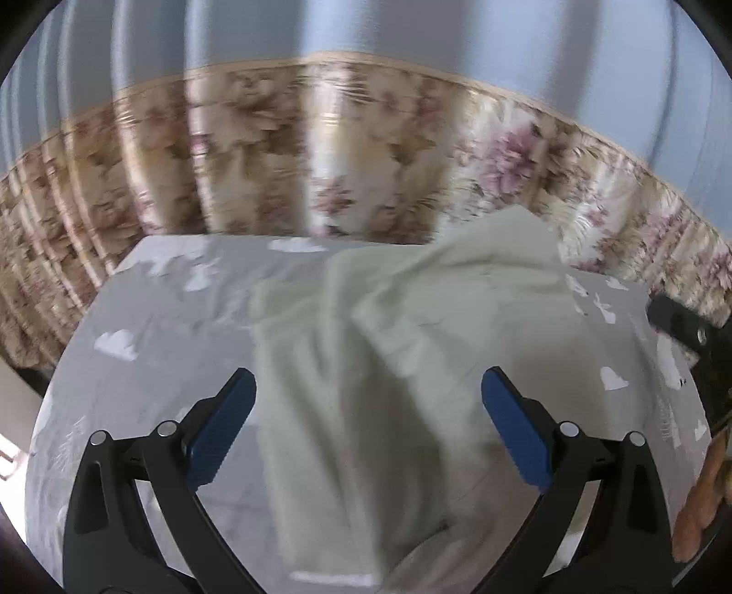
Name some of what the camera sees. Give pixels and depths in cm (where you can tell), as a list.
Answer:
- grey sheet (151,338): 24.1 cm
- large cream garment (402,347)

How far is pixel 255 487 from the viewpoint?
0.17 metres

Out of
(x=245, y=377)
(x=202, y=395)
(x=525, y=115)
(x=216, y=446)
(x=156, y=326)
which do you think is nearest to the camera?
(x=216, y=446)

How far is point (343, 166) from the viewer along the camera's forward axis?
321 millimetres

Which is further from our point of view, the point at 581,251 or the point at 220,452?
the point at 581,251

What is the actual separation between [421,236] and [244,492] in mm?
492

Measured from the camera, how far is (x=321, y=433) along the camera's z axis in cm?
19.0

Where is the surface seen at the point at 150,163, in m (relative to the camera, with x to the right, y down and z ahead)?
(-0.326, -0.195, 0.300)

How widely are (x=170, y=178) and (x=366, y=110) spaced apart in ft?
1.07

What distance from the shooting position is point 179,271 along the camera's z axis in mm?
318

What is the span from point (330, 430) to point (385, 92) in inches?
13.85

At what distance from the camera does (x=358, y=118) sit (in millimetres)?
279

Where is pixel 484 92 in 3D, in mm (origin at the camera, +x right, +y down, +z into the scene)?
(172, -291, 306)

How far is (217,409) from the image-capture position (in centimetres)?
7.9

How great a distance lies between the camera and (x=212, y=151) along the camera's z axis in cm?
30.3

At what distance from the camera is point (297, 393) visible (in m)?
0.21

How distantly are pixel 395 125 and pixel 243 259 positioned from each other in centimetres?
26.5

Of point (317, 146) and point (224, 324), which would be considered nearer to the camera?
point (224, 324)
